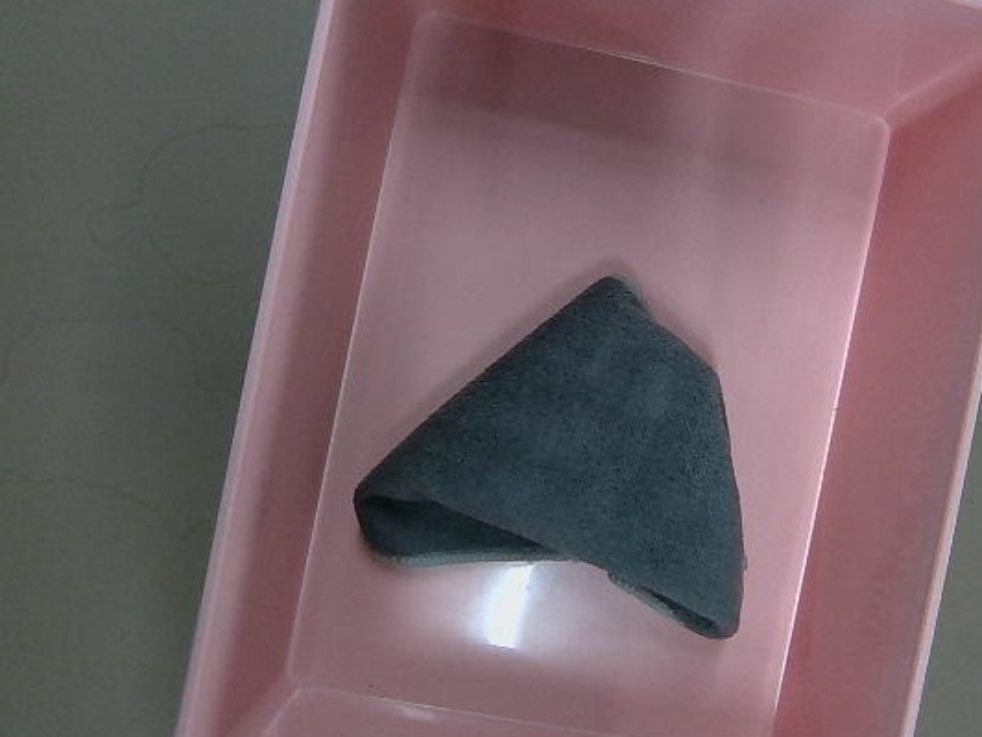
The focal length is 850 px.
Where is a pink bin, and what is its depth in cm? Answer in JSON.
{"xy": [768, 133], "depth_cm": 39.5}
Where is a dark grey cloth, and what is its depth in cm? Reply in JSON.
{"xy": [584, 449], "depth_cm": 36.1}
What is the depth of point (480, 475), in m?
0.352
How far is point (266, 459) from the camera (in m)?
0.301
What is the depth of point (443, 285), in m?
0.386
